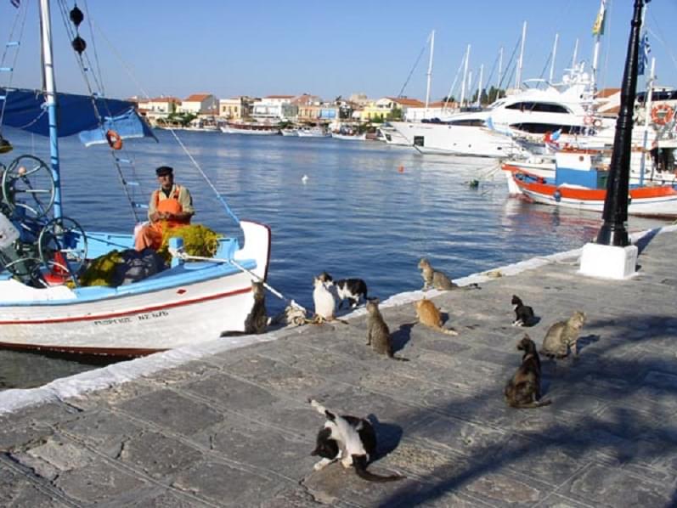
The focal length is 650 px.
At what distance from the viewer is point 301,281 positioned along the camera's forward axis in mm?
16407

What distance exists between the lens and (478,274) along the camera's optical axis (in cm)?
1055

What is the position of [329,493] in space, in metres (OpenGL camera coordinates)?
(-0.05, -1.38, -3.73)

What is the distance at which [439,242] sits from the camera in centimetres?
2362

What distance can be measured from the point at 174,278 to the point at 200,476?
5.48 m

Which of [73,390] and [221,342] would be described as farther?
[221,342]

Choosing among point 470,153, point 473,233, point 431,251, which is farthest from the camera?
point 470,153

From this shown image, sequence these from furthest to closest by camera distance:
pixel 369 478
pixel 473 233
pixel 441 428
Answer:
pixel 473 233
pixel 441 428
pixel 369 478

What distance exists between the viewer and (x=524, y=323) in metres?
7.35

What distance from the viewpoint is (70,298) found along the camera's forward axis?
903 centimetres

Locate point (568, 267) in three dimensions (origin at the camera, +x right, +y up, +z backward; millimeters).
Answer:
(3960, -226, -11099)

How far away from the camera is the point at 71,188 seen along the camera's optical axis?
33.3 meters

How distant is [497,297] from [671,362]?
2689 mm

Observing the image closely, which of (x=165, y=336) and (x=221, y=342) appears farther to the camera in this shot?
(x=165, y=336)

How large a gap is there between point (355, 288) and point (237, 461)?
5.40 m

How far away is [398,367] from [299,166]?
5309cm

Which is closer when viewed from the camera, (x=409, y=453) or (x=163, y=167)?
(x=409, y=453)

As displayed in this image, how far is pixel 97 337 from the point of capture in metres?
9.61

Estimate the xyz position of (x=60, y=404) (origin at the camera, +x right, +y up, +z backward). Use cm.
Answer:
(-202, -109, -468)

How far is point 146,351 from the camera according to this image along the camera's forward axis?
31.9ft

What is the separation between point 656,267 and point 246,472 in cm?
977

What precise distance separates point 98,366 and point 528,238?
1996 centimetres

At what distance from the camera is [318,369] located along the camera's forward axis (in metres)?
5.68
